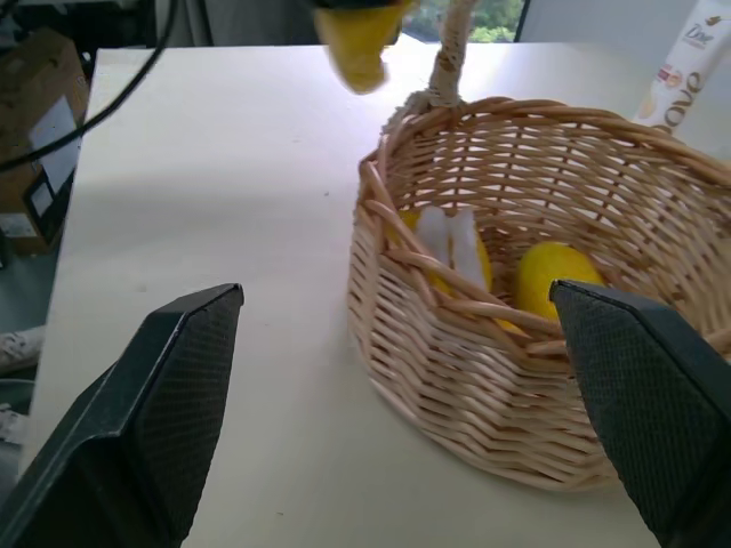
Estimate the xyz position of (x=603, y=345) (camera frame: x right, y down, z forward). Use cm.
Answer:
(4.5, 1.3, 8.2)

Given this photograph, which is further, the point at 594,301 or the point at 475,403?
the point at 475,403

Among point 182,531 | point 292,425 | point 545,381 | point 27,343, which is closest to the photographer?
point 182,531

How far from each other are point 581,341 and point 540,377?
62 mm

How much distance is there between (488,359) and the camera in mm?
154

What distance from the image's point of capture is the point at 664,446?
0.066 metres

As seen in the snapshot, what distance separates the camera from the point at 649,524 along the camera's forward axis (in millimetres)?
69

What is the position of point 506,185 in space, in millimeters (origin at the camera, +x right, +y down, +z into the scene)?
(94, -57, 290)

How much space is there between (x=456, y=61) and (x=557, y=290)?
169 mm

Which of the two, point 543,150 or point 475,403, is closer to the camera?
point 475,403

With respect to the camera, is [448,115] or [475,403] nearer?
[475,403]

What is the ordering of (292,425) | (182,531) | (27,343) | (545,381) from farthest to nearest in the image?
(27,343), (292,425), (545,381), (182,531)

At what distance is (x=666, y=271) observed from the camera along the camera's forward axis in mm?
255

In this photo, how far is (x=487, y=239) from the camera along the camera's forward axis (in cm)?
30.6

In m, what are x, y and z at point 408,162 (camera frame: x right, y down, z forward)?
(0.026, -0.061, 0.246)

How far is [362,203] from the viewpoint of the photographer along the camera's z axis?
18.9cm

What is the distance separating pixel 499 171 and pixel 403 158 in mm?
79

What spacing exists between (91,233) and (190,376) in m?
0.286

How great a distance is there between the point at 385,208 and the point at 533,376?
3.16 inches

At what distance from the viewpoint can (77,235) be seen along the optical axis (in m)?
0.304

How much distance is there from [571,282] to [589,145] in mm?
207

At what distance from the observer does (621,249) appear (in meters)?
0.280

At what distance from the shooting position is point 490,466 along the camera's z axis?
0.193 meters
